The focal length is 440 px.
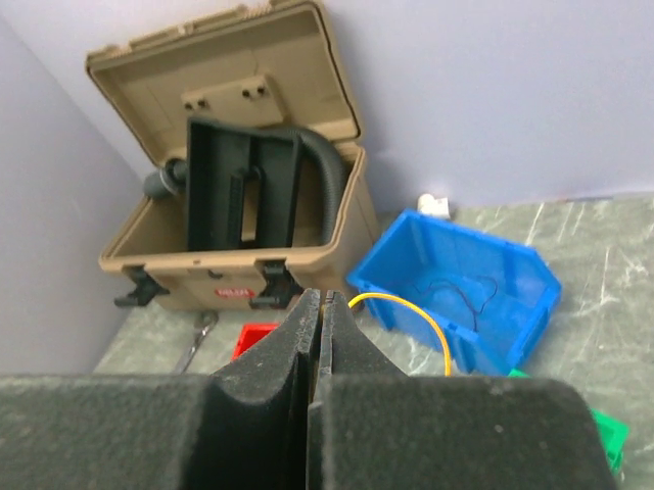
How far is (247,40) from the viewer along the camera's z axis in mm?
666

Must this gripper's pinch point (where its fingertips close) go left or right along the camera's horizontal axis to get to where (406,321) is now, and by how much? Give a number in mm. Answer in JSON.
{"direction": "right", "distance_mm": 114}

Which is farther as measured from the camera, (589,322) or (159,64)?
(159,64)

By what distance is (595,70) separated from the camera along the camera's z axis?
57.2 centimetres

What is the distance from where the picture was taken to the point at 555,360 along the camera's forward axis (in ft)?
1.836

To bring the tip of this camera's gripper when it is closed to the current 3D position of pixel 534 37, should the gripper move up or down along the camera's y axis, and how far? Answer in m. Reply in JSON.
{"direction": "up", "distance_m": 0.288}

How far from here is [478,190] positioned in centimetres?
77.5

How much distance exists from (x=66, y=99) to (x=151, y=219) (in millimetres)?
286

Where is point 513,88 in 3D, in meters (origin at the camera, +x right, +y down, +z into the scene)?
(0.267, -0.224, 0.623)

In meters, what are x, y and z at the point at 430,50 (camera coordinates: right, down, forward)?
(0.146, -0.274, 0.616)

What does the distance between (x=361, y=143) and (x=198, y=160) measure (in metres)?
0.278

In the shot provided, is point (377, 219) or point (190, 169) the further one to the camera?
point (377, 219)

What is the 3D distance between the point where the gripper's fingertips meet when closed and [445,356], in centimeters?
45.2

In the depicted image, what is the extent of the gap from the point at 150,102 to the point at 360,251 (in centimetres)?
47.8

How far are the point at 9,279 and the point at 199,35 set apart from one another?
514mm

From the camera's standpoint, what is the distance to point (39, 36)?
0.778m

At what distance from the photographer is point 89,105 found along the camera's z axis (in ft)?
2.863

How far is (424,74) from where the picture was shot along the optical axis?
0.645 meters

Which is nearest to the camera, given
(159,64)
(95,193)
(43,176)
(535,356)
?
(535,356)

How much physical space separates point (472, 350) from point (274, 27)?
1.700ft

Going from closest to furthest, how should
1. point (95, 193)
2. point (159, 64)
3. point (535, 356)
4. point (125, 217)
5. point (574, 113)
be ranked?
point (535, 356) < point (574, 113) < point (159, 64) < point (95, 193) < point (125, 217)

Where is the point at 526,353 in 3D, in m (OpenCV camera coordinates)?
(0.250, 0.136, 0.545)

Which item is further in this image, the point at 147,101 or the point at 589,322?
the point at 147,101

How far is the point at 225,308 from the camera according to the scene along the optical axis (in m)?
0.816

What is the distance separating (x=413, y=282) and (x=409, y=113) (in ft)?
0.888

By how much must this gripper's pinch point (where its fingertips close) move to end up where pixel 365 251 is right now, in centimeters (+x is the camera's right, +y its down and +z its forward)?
(6.3, -0.7, 55.9)

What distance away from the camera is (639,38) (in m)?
0.527
